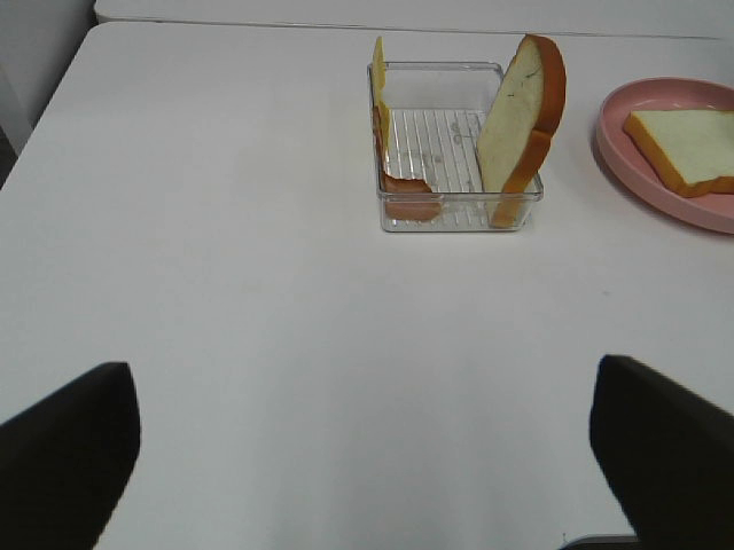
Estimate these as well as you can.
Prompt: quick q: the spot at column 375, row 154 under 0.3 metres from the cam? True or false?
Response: false

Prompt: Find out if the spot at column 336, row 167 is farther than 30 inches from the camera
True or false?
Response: false

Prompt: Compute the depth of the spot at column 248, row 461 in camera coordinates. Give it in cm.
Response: 34.6 centimetres

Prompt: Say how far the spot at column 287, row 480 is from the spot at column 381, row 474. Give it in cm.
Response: 5.6 centimetres

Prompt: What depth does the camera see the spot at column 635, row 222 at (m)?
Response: 0.501 metres

